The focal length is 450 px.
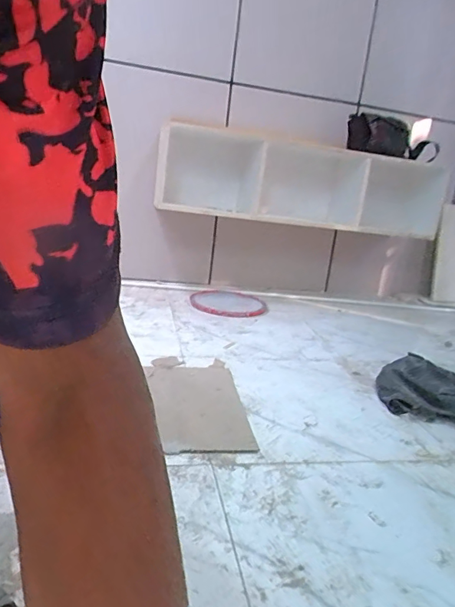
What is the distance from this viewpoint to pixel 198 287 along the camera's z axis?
1.955m

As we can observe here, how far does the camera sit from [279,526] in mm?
645

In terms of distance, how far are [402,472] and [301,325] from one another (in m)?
0.786

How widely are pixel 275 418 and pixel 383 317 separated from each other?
0.988m

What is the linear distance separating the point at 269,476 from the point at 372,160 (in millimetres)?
1170

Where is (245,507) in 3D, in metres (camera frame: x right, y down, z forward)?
(0.028, 0.312, 0.685)

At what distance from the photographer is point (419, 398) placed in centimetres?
106.2

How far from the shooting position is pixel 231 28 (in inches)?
67.16

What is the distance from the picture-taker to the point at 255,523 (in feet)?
2.127

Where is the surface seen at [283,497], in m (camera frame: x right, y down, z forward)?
(0.088, 0.304, 0.703)

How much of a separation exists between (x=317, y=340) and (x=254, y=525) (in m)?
0.859

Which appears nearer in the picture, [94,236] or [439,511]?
[94,236]

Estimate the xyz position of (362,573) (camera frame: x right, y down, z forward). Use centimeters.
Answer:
(17.5, 35.2, 58.3)

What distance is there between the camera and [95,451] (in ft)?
0.614

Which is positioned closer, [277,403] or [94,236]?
[94,236]

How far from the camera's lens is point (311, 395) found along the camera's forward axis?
105.9 cm

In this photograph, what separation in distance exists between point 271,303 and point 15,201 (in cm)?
166.6

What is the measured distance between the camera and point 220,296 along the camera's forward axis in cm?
180.0

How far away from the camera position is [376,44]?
1860 mm

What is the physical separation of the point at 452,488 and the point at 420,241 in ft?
3.576

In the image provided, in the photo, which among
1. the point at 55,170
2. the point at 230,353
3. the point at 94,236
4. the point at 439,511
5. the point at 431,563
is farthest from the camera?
the point at 230,353

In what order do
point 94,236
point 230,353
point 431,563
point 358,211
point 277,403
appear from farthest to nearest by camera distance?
point 358,211 → point 230,353 → point 277,403 → point 431,563 → point 94,236
